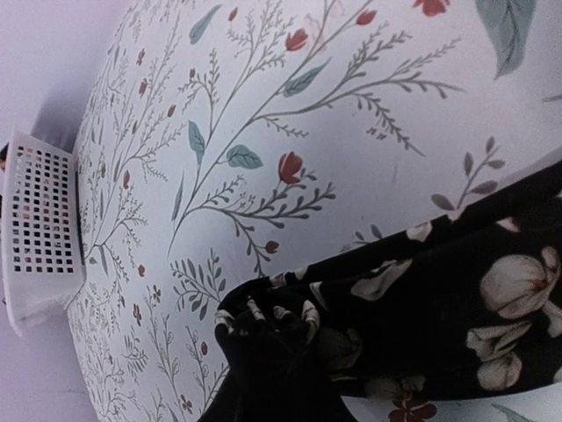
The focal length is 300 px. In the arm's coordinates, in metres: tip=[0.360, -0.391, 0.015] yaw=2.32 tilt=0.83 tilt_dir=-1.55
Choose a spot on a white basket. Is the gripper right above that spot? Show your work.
White basket: at (41, 261)
Where the gripper would land: (300, 347)
Offset right in the image ≈ -0.315 m
Offset up in the image ≈ 0.001 m
Image right, in the arm's axes = (cos(yaw), sin(yaw)) = (cos(2.32), sin(2.32)) = (-0.681, 0.732)
Image up, in the arm's axes = (-sin(yaw), cos(yaw)) = (-0.732, -0.681)
Move = offset right * image right + offset up * image up = -0.315 * (-0.681, 0.732) + 0.001 * (-0.732, -0.681) = (0.214, -0.231) m
Target = tip + move = (0.360, -0.391) + (0.214, -0.231) = (0.574, -0.622) m
Length of the move = sqrt(0.214^2 + (-0.231)^2) = 0.315 m
Lined up (within 0.02 m)? 0.315 >= 0.02, so no
